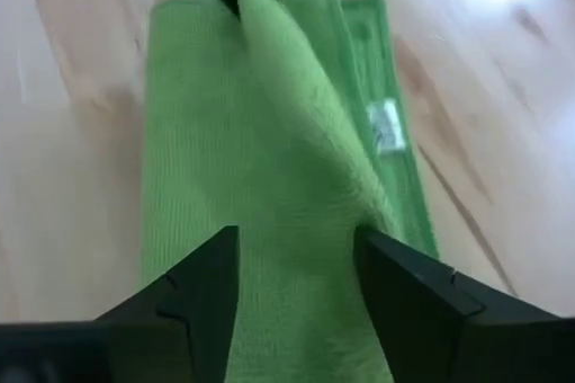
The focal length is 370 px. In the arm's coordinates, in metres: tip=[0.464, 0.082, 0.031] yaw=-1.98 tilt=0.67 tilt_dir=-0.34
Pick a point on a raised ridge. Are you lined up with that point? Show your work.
Raised ridge: at (296, 101)
Going straight down, the gripper lands at: (305, 247)
Offset right in the image ≈ -0.002 m
Offset up in the image ≈ 0.042 m
Image right, in the arm's axes = (cos(yaw), sin(yaw)) = (cos(-1.98), sin(-1.98)) = (-0.398, -0.917)
Image up, in the arm's axes = (-sin(yaw), cos(yaw)) = (0.917, -0.398)
Move = offset right · image right + offset up · image up = -0.002 · (-0.398, -0.917) + 0.042 · (0.917, -0.398) = (0.039, -0.015) m
New position = tip + move = (0.464, 0.082) + (0.039, -0.015) = (0.503, 0.067) m
Length of the move = √(0.039² + (-0.015)²) = 0.042 m
Lined up (within 0.02 m)? 0.042 ≥ 0.02, so no
